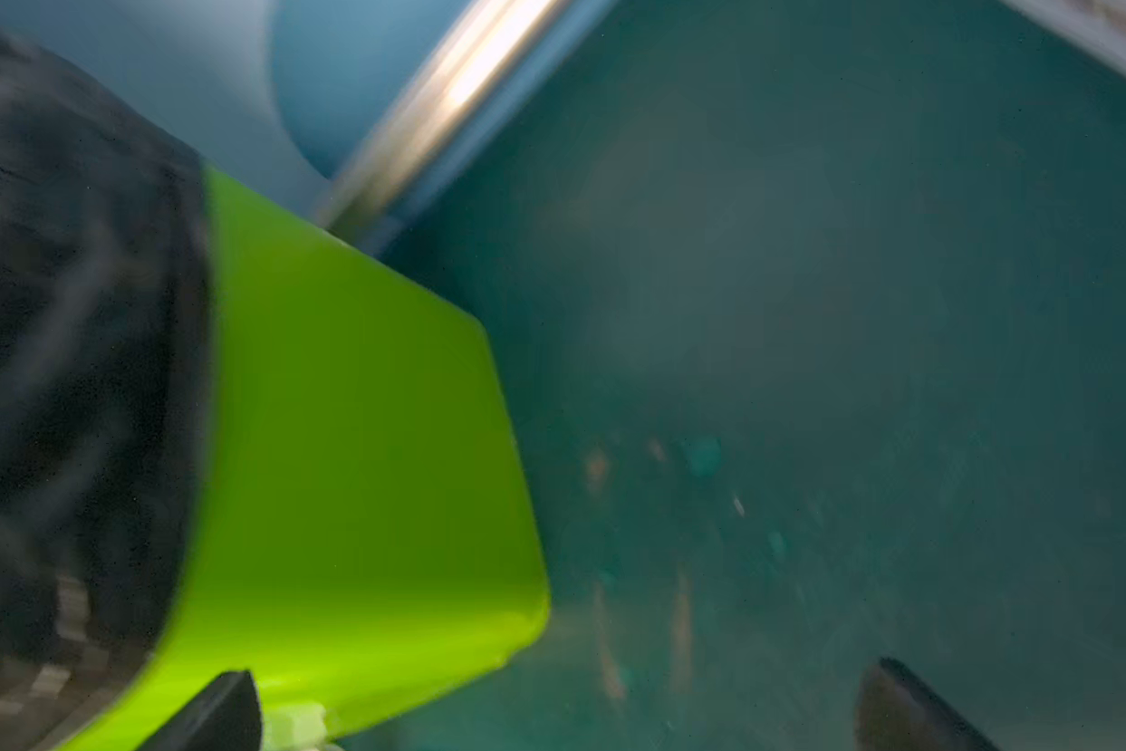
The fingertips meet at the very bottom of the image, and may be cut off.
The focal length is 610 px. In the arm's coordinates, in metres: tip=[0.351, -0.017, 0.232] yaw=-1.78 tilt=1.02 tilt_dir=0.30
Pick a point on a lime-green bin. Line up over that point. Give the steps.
Lime-green bin: pixel (360, 585)
Where the gripper would land: (857, 639)
Gap right in the picture ≈ -0.159 m
Gap up in the picture ≈ 0.020 m
Picture right, in the arm's axes = (cos(yaw), sin(yaw)) = (cos(-1.78), sin(-1.78)) = (-0.208, -0.978)
Picture up, in the arm's axes = (-sin(yaw), cos(yaw)) = (0.978, -0.208)
Move = gap right · picture right + gap up · picture up = -0.159 · (-0.208, -0.978) + 0.020 · (0.978, -0.208) = (0.053, 0.151) m
New position = tip + move = (0.351, -0.017) + (0.053, 0.151) = (0.404, 0.134) m
Distance to move = √(0.053² + 0.151²) = 0.160 m
Lined up before moving (within 0.02 m)? 0.160 ≥ 0.02, so no
